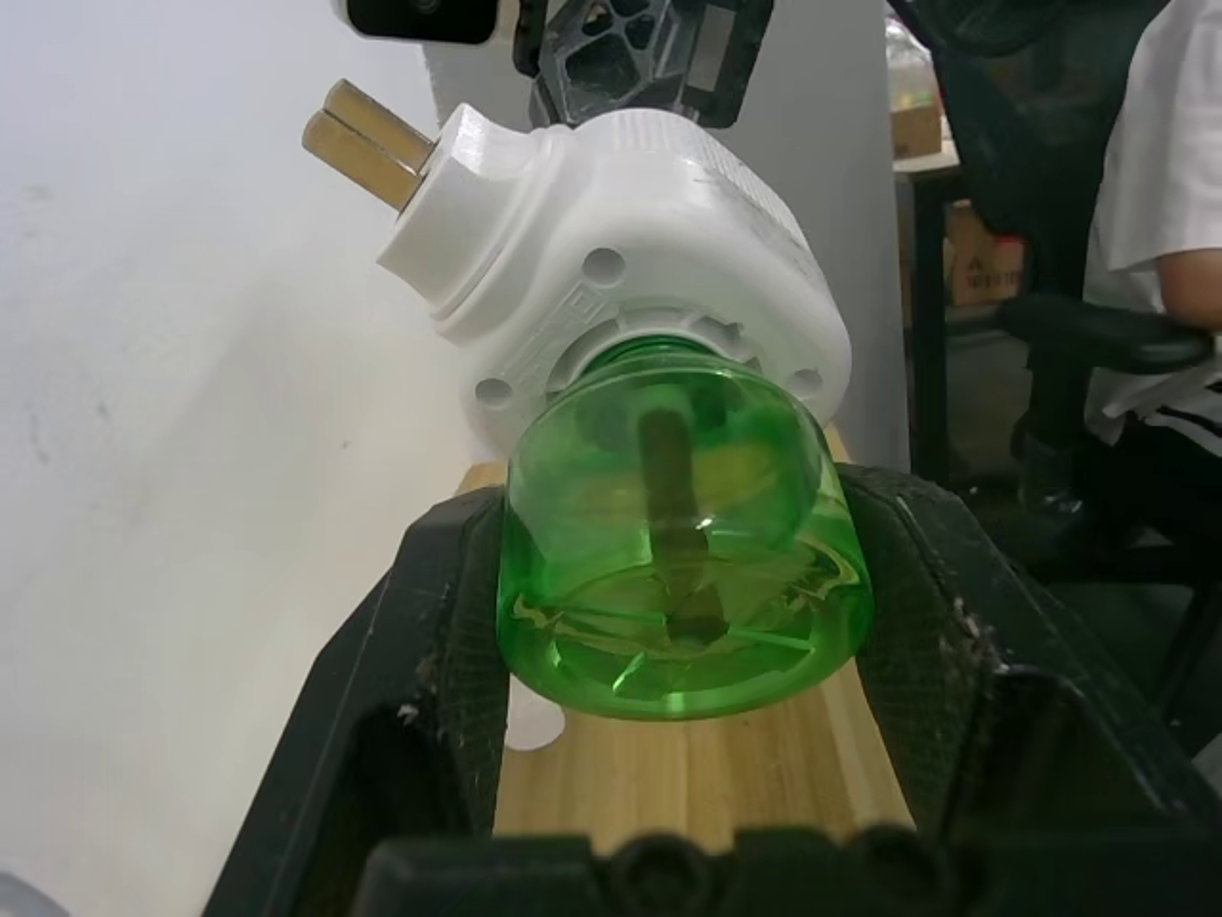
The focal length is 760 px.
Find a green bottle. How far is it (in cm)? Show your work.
Position in the image: (684, 581)
Edge pixels: (505, 528), (852, 528)
Size in the image = 852 - 505 = 347 px
True size ≈ 3.9 cm
Distance from the camera = focal length × true size / size in the image = 760 × 3.9 / 347 = 8.5 cm
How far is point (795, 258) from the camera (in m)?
0.111
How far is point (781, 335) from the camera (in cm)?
10.5
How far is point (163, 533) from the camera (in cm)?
29.6
